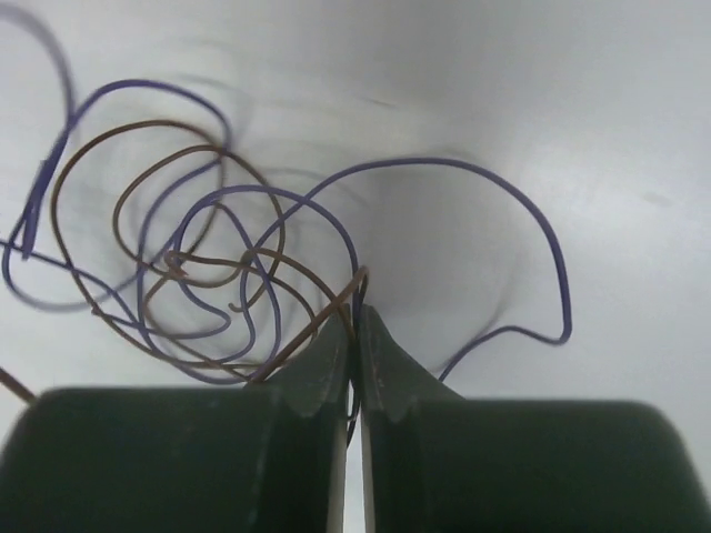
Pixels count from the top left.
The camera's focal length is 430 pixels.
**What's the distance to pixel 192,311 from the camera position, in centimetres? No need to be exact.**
Maybe 18 cm.

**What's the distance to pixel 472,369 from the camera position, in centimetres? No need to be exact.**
Maybe 17 cm.

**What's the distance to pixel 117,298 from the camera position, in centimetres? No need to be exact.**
Maybe 18 cm.

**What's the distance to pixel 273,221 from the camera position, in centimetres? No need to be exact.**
Maybe 16 cm.

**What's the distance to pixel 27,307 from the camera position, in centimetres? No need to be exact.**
Maybe 19 cm.

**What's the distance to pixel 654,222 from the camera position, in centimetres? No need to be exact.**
Maybe 14 cm.

